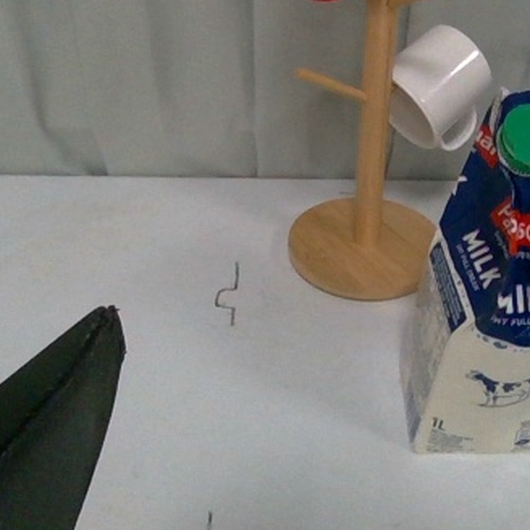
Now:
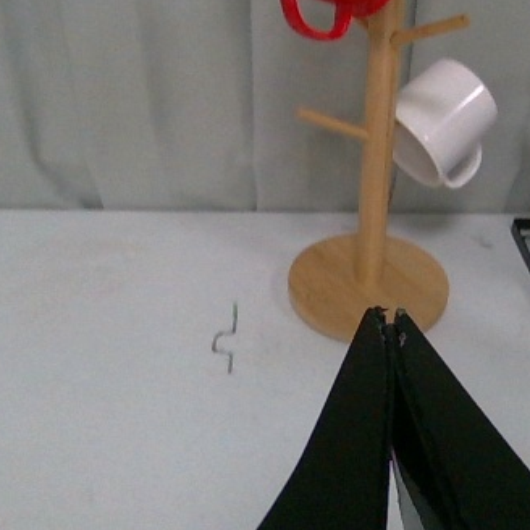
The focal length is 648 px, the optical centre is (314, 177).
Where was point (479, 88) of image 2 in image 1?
[474, 52]
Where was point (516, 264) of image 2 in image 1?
hidden
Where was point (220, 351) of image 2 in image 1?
[223, 306]
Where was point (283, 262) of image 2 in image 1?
[283, 225]
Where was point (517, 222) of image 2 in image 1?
hidden
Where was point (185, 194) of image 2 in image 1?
[187, 160]
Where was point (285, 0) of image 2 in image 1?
out of view
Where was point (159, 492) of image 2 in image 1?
[165, 432]
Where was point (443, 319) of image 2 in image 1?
hidden
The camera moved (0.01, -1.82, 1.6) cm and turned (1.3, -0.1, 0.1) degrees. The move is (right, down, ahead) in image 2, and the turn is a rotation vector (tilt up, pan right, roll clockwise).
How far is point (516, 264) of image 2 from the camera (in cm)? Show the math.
Match in image 1: hidden, so can't triangulate
Estimated depth ≈ 55.9 cm
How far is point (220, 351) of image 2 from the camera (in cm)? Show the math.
Match in image 1: (223, 306)
Lens distortion: small
Without the rotation = (223, 306) rotated by (-1.3, 0.1, -0.1) degrees = (224, 321)
Shift in y = 321 - 351 = -30 px
Pixels from centre = 321 - 177 = 144 px
Depth = (focal length × move down - pixels from centre × move ahead) / shift = (648 × (-1.82) - 144 × 1.6) / (-30) = (-1179.36 - 230.4) / (-30) = -1409.76 / (-30) = 47.0 cm
